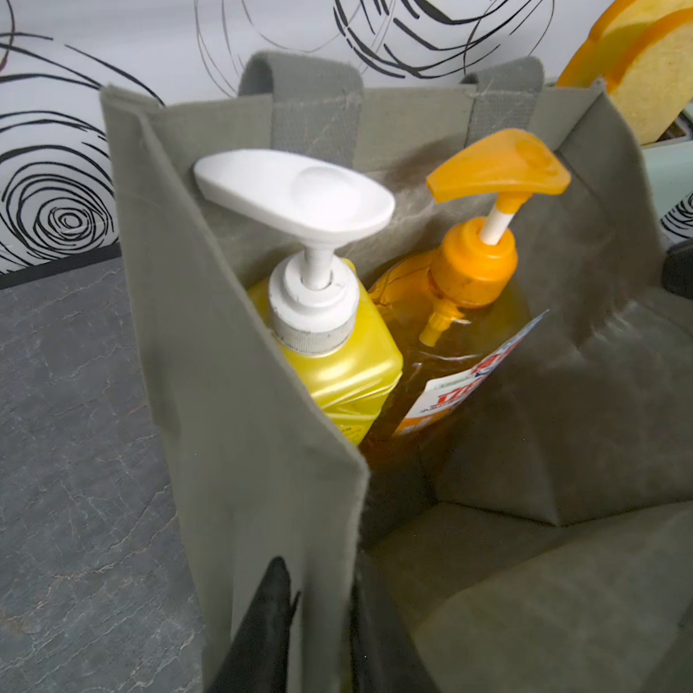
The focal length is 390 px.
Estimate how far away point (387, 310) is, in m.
0.19
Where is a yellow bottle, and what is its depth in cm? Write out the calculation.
Pixel: (455, 311)
Endpoints: (390, 268), (524, 336)
Apparent span = sqrt((524 - 390)^2 + (336 - 268)^2) = 150 px
True span ≈ 7.5 cm
Depth = focal length * true span / apparent span = 390 * 7.5 / 150 = 19.5 cm
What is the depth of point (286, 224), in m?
0.11
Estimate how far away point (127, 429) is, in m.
0.36
